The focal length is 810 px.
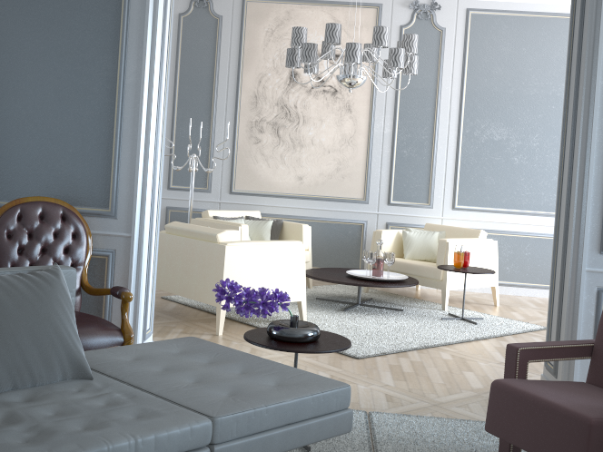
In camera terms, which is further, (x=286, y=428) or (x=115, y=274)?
(x=115, y=274)

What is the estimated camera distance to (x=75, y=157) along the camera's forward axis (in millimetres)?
3857

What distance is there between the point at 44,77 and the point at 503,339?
3.37 metres

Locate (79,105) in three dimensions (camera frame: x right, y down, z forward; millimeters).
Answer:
(-1075, -582, 3837)

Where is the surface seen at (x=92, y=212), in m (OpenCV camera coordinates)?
(-1.01, -0.06, 3.86)

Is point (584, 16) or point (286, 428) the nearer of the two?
point (286, 428)

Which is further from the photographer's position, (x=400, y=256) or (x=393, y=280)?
(x=400, y=256)

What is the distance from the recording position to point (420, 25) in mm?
7322

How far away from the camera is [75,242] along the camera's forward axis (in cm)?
372

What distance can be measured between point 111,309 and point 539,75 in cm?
492

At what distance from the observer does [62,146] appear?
12.7ft

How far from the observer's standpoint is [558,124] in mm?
7343

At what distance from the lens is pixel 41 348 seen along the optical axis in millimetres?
2312

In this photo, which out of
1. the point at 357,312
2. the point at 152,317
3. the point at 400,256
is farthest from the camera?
the point at 400,256

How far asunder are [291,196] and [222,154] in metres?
0.75

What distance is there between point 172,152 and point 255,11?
1520 mm

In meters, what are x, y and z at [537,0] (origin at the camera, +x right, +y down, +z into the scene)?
(2.13, -2.04, 7.26)

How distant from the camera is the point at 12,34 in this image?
3.82m

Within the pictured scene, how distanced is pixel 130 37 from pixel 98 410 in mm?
2182

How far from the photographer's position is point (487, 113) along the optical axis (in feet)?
24.1

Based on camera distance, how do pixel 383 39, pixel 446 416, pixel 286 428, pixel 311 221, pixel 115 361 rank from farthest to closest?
pixel 311 221 > pixel 383 39 > pixel 446 416 > pixel 115 361 > pixel 286 428

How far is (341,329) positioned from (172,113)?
3137mm

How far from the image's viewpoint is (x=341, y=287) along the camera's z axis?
7.10 meters
